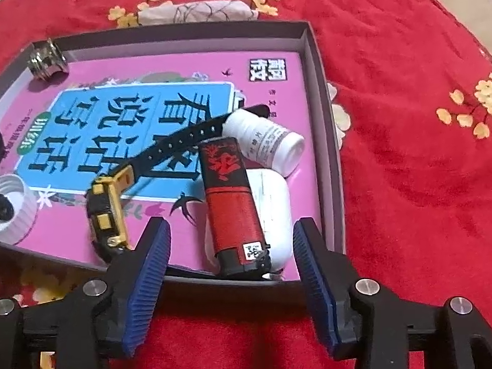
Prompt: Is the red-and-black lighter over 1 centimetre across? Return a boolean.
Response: true

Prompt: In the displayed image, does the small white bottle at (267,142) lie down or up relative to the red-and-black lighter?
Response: up

